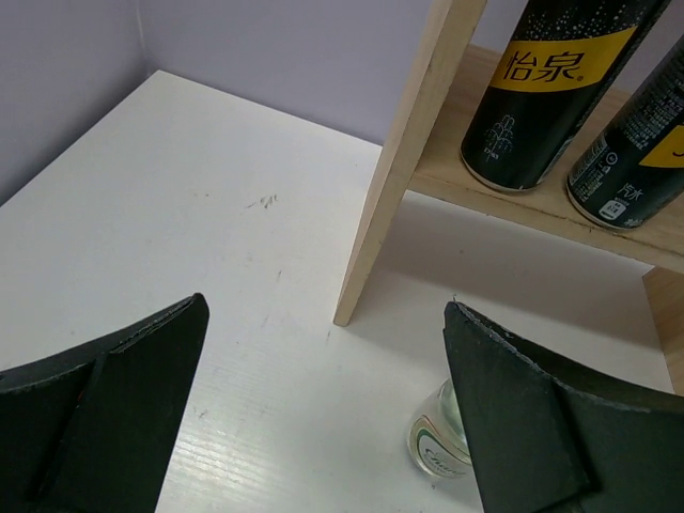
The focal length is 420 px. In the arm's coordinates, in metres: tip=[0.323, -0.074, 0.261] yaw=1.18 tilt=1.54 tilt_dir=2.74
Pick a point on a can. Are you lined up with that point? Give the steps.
Can: at (569, 48)
Going straight down, the gripper lands at: (269, 460)
Error right in the image ≈ 0.098 m
Error up in the image ≈ 0.115 m
Image right, in the arm's axes = (cos(yaw), sin(yaw)) = (cos(1.18), sin(1.18)) = (0.381, 0.925)
Image up, in the arm's axes = (-sin(yaw), cos(yaw)) = (-0.925, 0.381)
Move = error right · image right + error up · image up = 0.098 · (0.381, 0.925) + 0.115 · (-0.925, 0.381) = (-0.069, 0.134) m
Target = tip + move = (0.323, -0.074) + (-0.069, 0.134) = (0.254, 0.060) m
Length of the move = √((-0.069)² + 0.134²) = 0.151 m
Lined up (within 0.02 m)? 0.151 ≥ 0.02, so no
